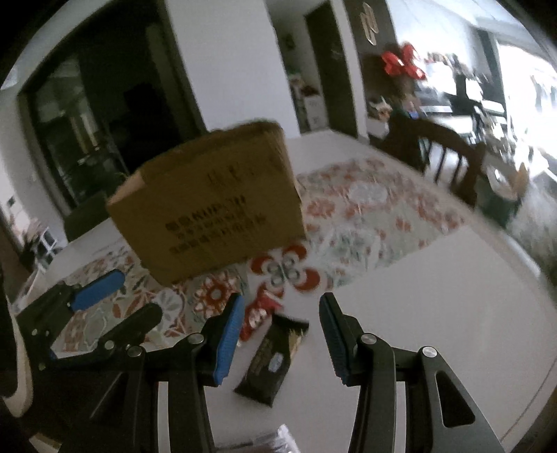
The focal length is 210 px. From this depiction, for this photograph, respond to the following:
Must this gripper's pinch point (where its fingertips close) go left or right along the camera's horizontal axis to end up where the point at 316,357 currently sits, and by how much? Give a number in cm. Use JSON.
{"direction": "right", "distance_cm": 3.1}

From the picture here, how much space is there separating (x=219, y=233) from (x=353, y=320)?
20.5 centimetres

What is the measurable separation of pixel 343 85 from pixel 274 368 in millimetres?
3143

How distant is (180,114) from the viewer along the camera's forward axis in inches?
47.87

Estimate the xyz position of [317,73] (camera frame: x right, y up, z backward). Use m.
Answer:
(0.566, 2.655, -2.625)

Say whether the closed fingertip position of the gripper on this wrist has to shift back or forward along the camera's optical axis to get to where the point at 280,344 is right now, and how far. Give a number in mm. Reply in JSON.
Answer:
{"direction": "forward", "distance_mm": 56}

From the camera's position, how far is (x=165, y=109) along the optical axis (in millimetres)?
1171

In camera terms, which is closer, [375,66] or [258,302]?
[258,302]

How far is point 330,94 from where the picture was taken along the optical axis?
2681 millimetres

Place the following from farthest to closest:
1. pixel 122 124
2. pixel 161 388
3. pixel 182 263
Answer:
pixel 122 124
pixel 182 263
pixel 161 388

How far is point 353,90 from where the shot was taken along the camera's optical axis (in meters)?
2.08

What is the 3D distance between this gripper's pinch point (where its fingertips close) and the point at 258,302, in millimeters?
95

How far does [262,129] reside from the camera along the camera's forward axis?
309mm

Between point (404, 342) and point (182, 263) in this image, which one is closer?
point (404, 342)

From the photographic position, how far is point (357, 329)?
0.08 meters

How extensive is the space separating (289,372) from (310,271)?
0.398ft

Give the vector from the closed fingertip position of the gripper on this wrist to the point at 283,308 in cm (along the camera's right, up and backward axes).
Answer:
(0.0, -3.8, -9.5)

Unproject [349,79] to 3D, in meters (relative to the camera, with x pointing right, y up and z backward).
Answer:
(0.848, 2.021, -2.055)

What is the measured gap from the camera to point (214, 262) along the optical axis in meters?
0.28

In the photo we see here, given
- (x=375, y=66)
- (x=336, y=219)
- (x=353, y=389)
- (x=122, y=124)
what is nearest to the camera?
(x=353, y=389)

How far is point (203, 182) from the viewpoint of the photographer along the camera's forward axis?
0.21 metres

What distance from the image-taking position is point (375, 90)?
190.0 centimetres

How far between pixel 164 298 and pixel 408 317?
31.4 centimetres

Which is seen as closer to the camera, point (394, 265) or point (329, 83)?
point (394, 265)

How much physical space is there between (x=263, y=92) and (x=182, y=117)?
0.60 m

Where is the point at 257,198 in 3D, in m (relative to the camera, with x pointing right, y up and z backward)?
(-0.028, 0.047, -0.239)

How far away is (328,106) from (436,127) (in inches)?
122.61
